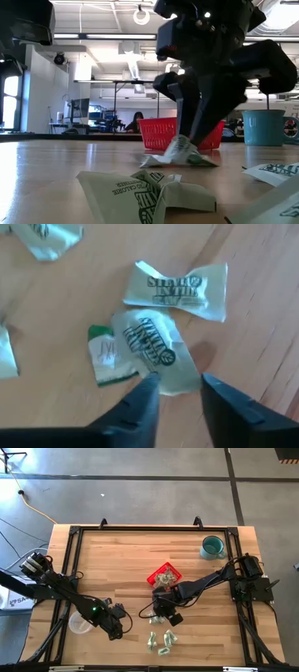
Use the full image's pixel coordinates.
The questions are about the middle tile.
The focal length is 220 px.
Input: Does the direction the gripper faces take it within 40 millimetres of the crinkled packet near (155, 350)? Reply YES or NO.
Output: YES
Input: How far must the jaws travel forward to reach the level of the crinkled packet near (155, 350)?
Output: Around 0.006 metres to go.
